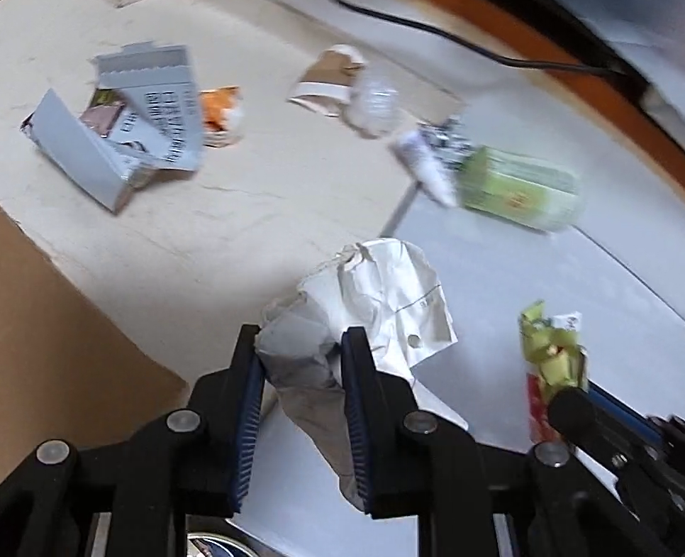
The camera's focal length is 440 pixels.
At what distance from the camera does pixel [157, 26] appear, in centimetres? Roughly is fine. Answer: 41 centimetres
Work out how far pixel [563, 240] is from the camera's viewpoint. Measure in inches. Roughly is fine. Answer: 17 inches
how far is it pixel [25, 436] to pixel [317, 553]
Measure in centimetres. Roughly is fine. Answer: 18 centimetres
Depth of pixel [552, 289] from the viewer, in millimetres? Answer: 388 millimetres
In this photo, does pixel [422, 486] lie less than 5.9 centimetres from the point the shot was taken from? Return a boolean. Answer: False
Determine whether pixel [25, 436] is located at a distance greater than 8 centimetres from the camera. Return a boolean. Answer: True
